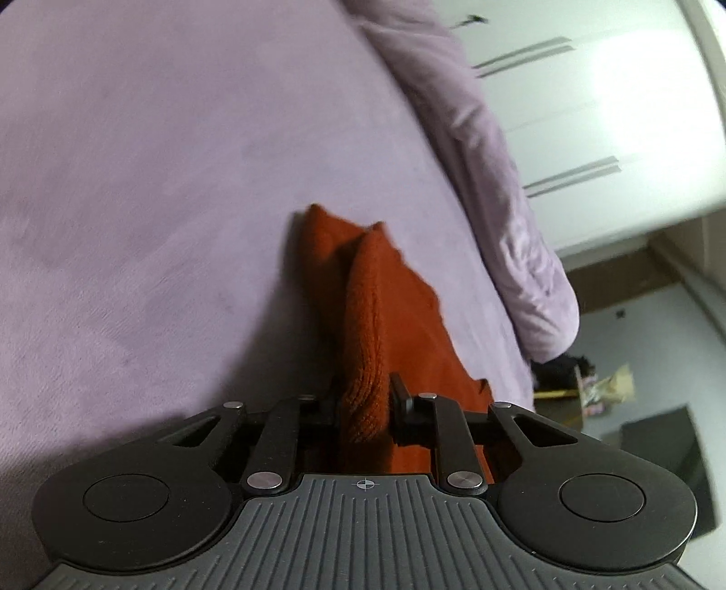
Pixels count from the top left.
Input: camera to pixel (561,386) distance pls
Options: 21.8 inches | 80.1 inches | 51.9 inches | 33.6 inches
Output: 80.1 inches
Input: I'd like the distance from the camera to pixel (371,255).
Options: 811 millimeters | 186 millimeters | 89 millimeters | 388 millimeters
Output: 186 millimeters
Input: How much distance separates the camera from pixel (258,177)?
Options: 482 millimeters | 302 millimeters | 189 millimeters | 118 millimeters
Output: 189 millimeters
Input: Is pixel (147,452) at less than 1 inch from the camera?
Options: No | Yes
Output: No
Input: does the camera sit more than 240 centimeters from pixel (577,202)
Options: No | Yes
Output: No
